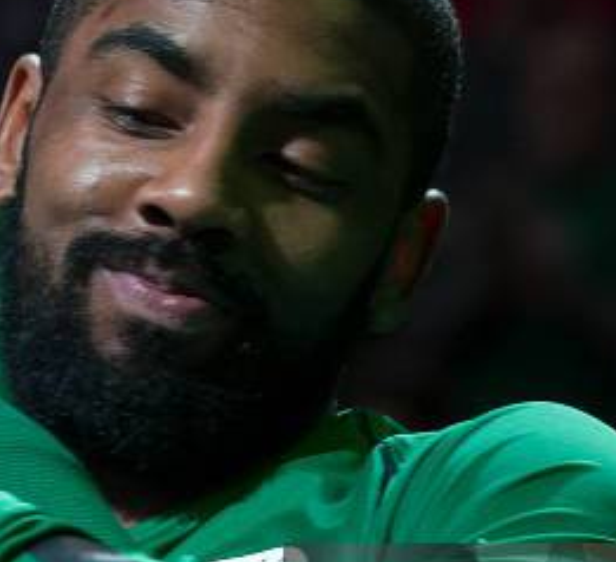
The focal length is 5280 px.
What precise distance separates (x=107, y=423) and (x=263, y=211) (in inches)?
8.1

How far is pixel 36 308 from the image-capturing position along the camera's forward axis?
3.65 m

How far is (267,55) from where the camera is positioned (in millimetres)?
3430

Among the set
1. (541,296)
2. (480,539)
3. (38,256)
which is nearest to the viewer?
(480,539)

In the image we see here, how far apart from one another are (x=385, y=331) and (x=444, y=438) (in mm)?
469

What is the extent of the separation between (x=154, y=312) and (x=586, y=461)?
43 centimetres

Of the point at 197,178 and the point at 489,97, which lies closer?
the point at 197,178

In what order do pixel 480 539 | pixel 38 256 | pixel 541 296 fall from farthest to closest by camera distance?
pixel 541 296
pixel 38 256
pixel 480 539

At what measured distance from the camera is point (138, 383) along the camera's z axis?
3509 millimetres

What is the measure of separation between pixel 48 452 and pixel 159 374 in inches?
14.4

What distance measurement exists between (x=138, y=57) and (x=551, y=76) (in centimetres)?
559

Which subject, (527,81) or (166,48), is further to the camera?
(527,81)

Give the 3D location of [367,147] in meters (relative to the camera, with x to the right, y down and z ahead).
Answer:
(0.04, -0.09, 3.54)

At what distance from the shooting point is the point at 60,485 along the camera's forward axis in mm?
3097

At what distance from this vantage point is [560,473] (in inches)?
123

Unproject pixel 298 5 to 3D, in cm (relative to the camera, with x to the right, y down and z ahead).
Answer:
(-1, -18, 346)

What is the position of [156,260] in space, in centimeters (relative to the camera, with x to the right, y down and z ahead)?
(-10, -1, 345)

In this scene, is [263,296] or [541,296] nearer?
[263,296]

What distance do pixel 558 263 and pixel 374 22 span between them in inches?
194

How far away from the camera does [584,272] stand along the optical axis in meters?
8.64

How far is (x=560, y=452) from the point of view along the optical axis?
3.16m

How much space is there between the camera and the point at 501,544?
3014mm

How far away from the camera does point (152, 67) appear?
3.52 m
